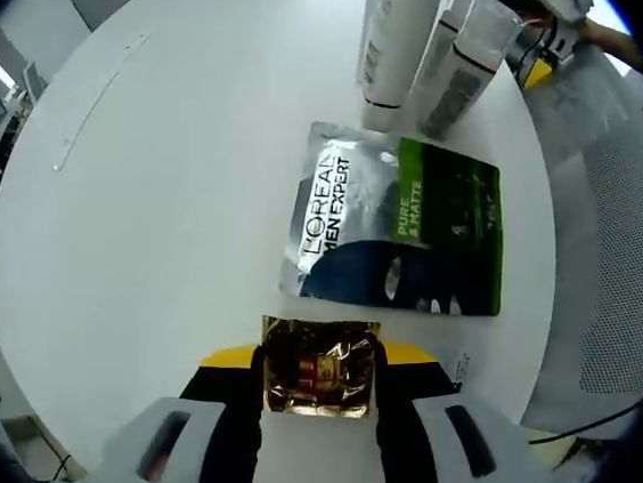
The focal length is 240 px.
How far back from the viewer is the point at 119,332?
5.12 inches

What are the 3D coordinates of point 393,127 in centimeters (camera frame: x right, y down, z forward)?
(5.4, -8.3, 15.7)

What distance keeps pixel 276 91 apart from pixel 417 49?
0.124 m

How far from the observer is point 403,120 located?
0.164 m

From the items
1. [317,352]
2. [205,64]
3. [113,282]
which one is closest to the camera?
[317,352]

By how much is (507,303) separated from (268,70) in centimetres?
28.4

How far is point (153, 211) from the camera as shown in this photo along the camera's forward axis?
0.490 ft

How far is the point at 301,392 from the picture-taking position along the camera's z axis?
10.9cm

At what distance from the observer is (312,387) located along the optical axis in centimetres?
10.8

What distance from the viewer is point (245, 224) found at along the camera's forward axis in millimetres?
149

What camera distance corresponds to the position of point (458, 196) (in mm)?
152

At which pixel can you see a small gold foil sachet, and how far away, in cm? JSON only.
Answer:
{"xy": [320, 367], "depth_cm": 11.0}

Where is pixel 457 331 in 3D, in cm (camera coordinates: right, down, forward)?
(9.3, 6.2, 13.7)

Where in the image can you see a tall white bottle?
(396, 29)

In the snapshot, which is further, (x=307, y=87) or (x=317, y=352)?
(x=307, y=87)

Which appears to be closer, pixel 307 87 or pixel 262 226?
pixel 262 226

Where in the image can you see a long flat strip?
(96, 103)

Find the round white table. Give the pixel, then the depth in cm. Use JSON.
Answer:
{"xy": [169, 211], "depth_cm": 15.0}

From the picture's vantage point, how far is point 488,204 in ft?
0.502

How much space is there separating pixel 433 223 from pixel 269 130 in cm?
13.4
